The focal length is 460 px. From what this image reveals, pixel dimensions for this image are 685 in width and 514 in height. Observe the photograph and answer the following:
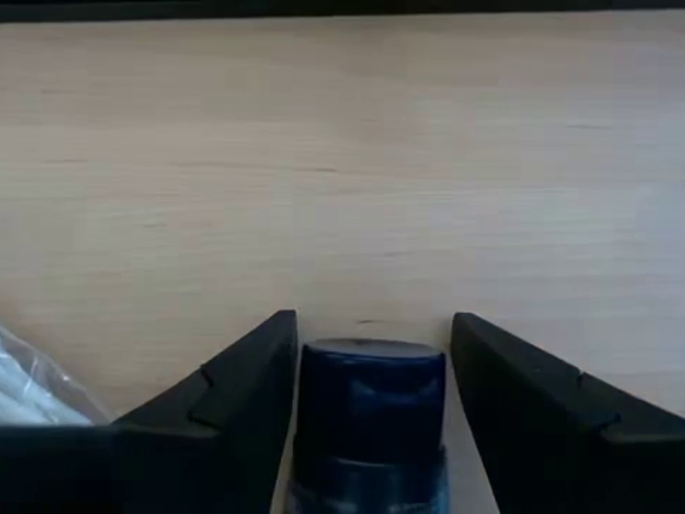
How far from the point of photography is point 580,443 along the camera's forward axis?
0.202 ft

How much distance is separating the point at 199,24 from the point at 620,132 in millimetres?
116

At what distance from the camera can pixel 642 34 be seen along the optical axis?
127mm

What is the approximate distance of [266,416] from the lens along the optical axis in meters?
0.076

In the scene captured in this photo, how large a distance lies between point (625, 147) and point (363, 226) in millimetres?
72

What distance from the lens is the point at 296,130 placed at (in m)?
0.120

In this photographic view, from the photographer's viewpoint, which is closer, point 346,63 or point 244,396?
point 244,396

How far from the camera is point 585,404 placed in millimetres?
65

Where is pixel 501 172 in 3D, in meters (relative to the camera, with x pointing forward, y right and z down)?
(0.118, 0.040, -0.022)

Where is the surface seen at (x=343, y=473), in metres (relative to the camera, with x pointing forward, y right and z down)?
(0.082, 0.000, 0.039)

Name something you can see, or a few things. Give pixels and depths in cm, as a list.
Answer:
- small black tube (371, 414): 8.3 cm

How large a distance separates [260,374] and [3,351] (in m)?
0.073

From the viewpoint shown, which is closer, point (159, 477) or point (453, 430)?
point (159, 477)

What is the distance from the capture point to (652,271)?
114 millimetres

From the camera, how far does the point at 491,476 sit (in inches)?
3.43

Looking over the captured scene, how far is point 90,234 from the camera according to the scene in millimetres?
113

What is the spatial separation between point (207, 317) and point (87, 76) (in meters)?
0.074

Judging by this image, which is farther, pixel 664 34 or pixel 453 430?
pixel 664 34
